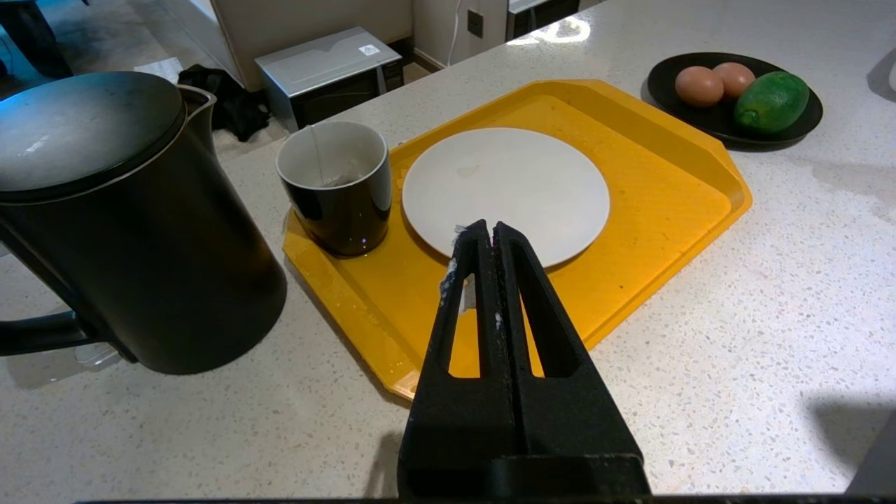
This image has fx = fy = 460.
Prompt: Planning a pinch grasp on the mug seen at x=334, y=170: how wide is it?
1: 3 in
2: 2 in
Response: 1

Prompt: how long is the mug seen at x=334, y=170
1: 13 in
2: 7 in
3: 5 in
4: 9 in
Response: 3

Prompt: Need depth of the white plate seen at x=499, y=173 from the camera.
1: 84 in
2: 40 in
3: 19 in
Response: 3

